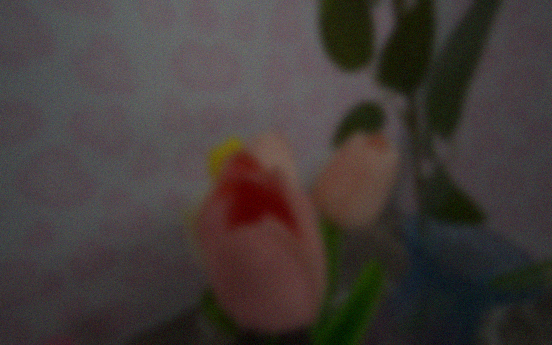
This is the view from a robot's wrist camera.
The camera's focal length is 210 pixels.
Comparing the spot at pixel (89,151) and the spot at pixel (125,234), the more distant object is the spot at pixel (125,234).
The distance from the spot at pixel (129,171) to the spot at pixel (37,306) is 8.1 inches.
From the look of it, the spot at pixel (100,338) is 13.0 inches from the camera.
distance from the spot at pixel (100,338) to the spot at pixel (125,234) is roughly 6.9 inches
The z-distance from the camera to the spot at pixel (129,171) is 11.2 inches.
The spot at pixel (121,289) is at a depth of 12.8 inches.
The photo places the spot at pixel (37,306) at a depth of 10.7 inches.
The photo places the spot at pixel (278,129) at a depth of 15.7 inches.
